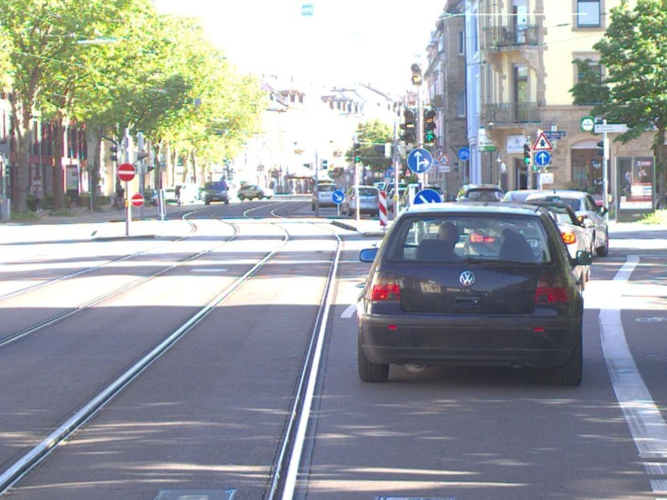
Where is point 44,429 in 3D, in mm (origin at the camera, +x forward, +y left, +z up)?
(14838, 1823, -1123)

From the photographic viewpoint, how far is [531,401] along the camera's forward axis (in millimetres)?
16521

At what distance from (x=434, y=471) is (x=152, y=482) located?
4.93ft

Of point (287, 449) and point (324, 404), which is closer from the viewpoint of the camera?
point (287, 449)

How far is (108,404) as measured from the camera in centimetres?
1652

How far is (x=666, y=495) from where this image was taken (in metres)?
11.6

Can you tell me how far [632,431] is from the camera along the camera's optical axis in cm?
1449

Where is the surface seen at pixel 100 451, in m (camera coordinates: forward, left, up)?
(13.55, 1.34, -1.15)

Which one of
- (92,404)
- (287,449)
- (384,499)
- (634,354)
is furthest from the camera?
(634,354)

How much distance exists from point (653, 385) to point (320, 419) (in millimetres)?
3459

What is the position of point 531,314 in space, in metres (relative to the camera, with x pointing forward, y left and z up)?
(16.72, -1.42, -0.46)

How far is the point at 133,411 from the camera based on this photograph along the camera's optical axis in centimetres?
1599

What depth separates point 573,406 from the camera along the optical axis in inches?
640

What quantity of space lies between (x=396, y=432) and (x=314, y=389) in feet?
10.2

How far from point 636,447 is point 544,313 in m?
3.29

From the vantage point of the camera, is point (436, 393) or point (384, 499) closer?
point (384, 499)

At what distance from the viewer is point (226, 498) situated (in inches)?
445

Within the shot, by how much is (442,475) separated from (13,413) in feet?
14.2

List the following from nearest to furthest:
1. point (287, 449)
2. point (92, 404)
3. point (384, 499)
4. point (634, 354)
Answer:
1. point (384, 499)
2. point (287, 449)
3. point (92, 404)
4. point (634, 354)

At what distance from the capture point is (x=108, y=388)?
17566 millimetres

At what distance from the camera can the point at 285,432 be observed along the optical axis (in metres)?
14.4

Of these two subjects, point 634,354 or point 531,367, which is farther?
point 634,354

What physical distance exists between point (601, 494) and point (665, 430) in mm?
3067
